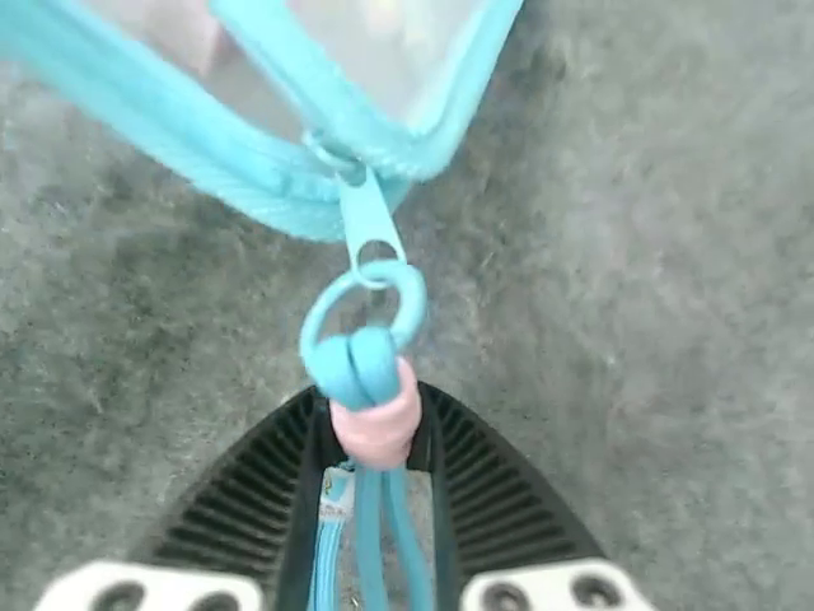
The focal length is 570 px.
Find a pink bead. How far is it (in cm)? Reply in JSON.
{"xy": [374, 435], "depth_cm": 11.3}
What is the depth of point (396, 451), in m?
0.12
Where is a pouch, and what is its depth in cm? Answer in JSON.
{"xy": [252, 96], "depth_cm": 22.0}
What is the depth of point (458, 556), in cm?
8.4
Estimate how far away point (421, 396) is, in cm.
12.4
